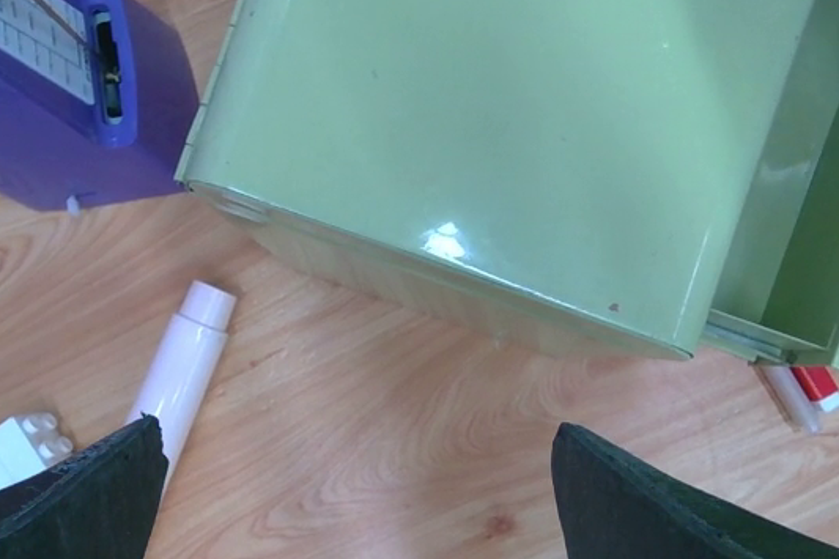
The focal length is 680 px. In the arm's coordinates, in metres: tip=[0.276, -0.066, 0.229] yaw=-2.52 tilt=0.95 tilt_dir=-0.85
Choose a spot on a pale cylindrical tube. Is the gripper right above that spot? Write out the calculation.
Pale cylindrical tube: at (177, 380)
Where the gripper would land: (407, 407)
Error right in the image ~ -0.118 m
Error up in the image ~ 0.013 m
Image right, in the arm's axes = (cos(yaw), sin(yaw)) = (cos(-2.52), sin(-2.52)) = (-0.813, -0.582)
Image up, in the arm's axes = (-sin(yaw), cos(yaw)) = (0.582, -0.813)
Move = error right * image right + error up * image up = -0.118 * (-0.813, -0.582) + 0.013 * (0.582, -0.813) = (0.103, 0.058) m
New position = tip + move = (0.276, -0.066) + (0.103, 0.058) = (0.379, -0.008) m
Length of the move = sqrt(0.103**2 + 0.058**2) = 0.118 m
Lined up (within 0.02 m)? 0.118 >= 0.02, so no
